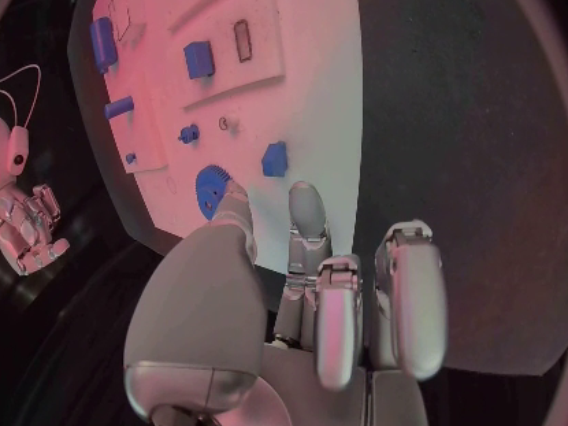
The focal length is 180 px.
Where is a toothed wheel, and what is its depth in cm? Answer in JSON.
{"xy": [212, 180], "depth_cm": 17.5}
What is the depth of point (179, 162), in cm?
20.8
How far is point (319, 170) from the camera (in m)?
0.131
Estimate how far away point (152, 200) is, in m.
0.306
